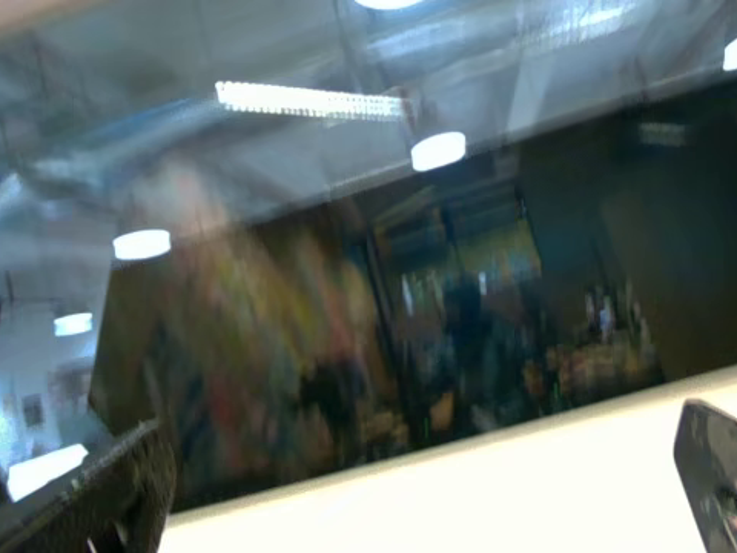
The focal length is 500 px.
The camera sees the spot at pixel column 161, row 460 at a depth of 9.6cm.
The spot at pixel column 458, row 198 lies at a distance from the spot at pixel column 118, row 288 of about 63.0cm.
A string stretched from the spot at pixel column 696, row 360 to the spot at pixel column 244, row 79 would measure 95.7cm.
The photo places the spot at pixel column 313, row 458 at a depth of 87.2cm.
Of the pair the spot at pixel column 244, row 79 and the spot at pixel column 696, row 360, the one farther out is the spot at pixel column 244, row 79.
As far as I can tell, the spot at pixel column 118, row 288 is 93.0cm from the camera.
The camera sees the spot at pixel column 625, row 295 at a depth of 81.4cm.
